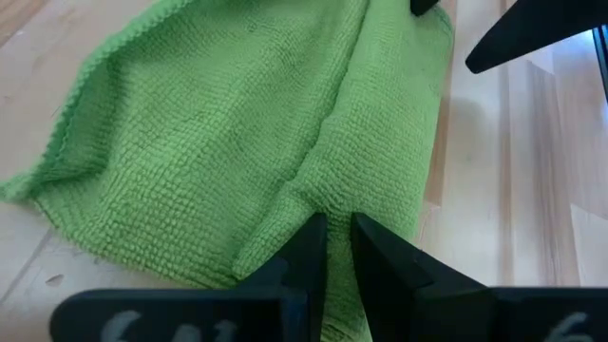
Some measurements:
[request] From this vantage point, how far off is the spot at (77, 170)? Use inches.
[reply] 3.5 in
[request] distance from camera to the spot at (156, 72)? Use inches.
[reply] 4.2 in
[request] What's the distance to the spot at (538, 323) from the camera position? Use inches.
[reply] 1.4 in
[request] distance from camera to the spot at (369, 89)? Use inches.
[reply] 5.0 in
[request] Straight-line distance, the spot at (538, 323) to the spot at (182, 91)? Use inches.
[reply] 4.3 in
